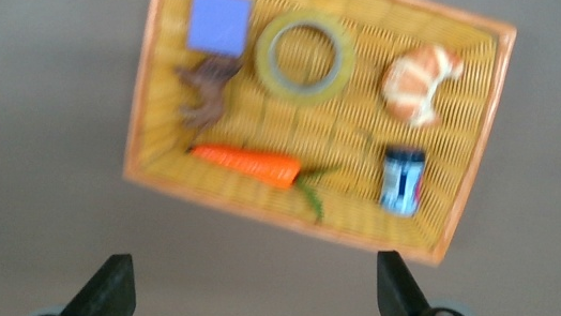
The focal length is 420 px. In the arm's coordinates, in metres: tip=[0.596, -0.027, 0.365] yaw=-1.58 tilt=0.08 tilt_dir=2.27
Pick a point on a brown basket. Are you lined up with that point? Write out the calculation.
Brown basket: at (344, 132)
Going straight down, the gripper lands at: (291, 104)
Error right in the picture: about 0.067 m
Error up in the picture: about -0.037 m
Picture right, in the arm's axes = (cos(yaw), sin(yaw)) = (cos(-1.58), sin(-1.58)) = (-0.009, -1.000)
Picture up, in the arm's axes = (-sin(yaw), cos(yaw)) = (1.000, -0.009)
Move = error right * picture right + error up * picture up = 0.067 * (-0.009, -1.000) + (-0.037) * (1.000, -0.009) = (-0.038, -0.067) m
Target = tip + move = (0.596, -0.027) + (-0.038, -0.067) = (0.558, -0.094) m
Length of the move = sqrt((-0.038)^2 + (-0.067)^2) = 0.077 m
Lined up (within 0.02 m)? 0.077 >= 0.02, so no
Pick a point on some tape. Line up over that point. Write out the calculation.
Tape: at (301, 94)
Going straight down, the gripper lands at: (291, 104)
Error right in the picture: about 0.013 m
Error up in the picture: about 0.014 m
Picture right, in the arm's axes = (cos(yaw), sin(yaw)) = (cos(-1.58), sin(-1.58)) = (-0.009, -1.000)
Picture up, in the arm's axes = (-sin(yaw), cos(yaw)) = (1.000, -0.009)
Move = error right * picture right + error up * picture up = 0.013 * (-0.009, -1.000) + 0.014 * (1.000, -0.009) = (0.014, -0.013) m
Target = tip + move = (0.596, -0.027) + (0.014, -0.013) = (0.610, -0.040) m
Length of the move = sqrt(0.014^2 + (-0.013)^2) = 0.019 m
Lined up before moving (within 0.02 m)? 0.019 < 0.02, so yes
